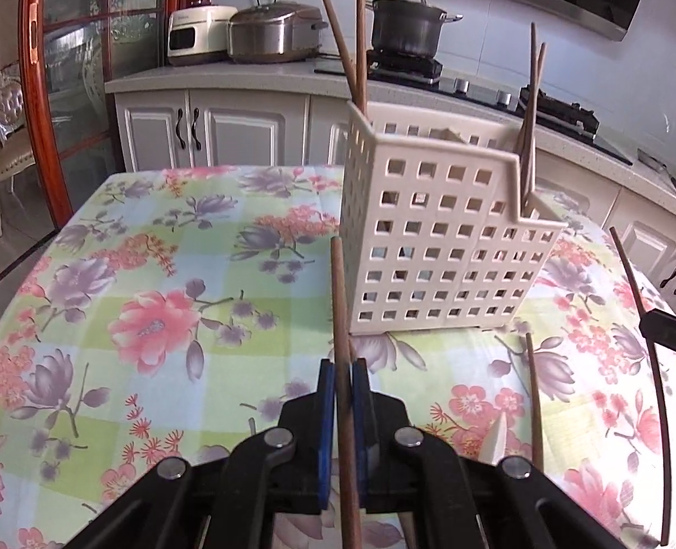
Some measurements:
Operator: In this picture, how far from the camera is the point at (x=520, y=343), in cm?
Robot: 26.0 centimetres
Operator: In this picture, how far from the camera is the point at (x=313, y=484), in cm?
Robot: 6.2 centimetres
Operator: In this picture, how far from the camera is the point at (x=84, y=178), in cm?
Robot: 109.7 centimetres
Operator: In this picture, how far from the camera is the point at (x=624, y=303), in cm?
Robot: 31.8 centimetres
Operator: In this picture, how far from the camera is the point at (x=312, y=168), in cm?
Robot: 48.5 centimetres
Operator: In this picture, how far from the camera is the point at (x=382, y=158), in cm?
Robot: 16.2 centimetres
